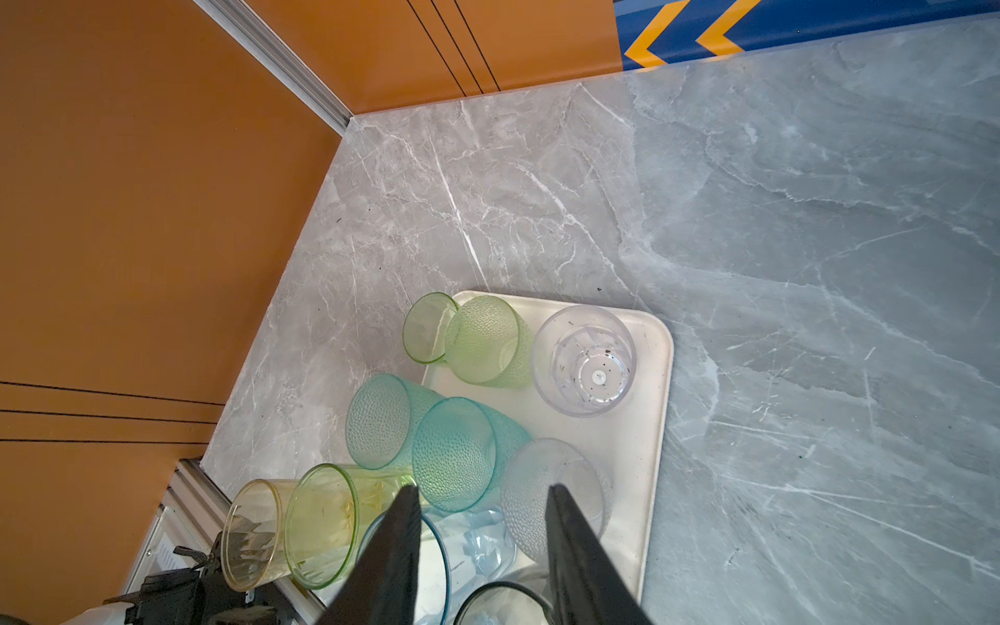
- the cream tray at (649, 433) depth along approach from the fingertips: 0.17 metres
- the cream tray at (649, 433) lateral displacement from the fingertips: 0.15 metres to the right
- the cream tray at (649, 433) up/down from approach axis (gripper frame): 0.15 metres down
